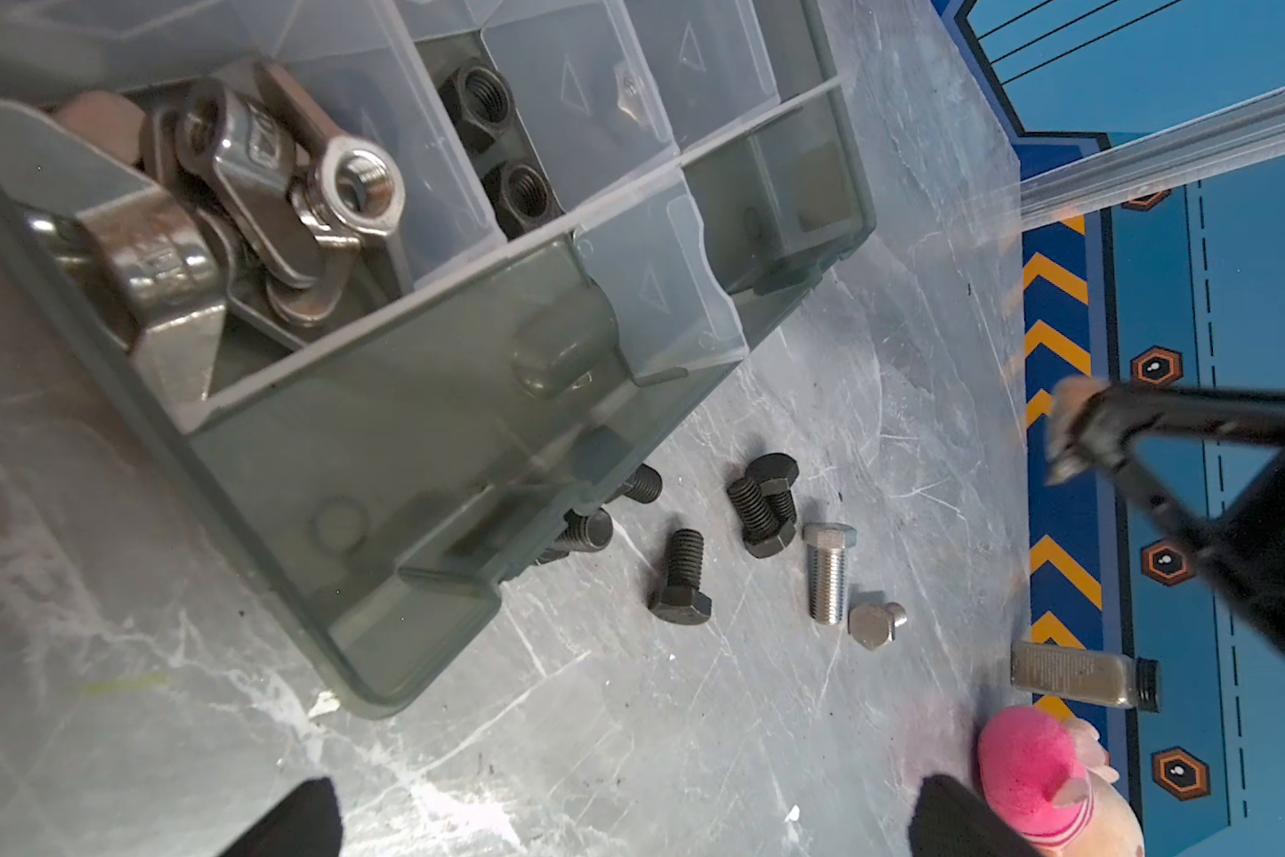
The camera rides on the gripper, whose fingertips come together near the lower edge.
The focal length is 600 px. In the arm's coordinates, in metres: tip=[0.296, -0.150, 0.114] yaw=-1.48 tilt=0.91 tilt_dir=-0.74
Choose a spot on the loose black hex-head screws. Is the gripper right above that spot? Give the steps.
Loose black hex-head screws: pixel (680, 576)
Spot straight below the gripper: (368, 694)
Error right in the image ≈ 0.118 m
Error up in the image ≈ 0.025 m
Image right, in the arm's axes = (cos(yaw), sin(yaw)) = (cos(-1.48), sin(-1.48)) = (0.091, -0.996)
Image up, in the arm's axes = (-sin(yaw), cos(yaw)) = (0.996, 0.091)
Move = error right · image right + error up · image up = 0.118 · (0.091, -0.996) + 0.025 · (0.996, 0.091) = (0.036, -0.115) m
Target = tip + move = (0.296, -0.150) + (0.036, -0.115) = (0.332, -0.265) m
Length of the move = √(0.036² + (-0.115)²) = 0.121 m
Lined up (within 0.02 m)? 0.121 ≥ 0.02, so no
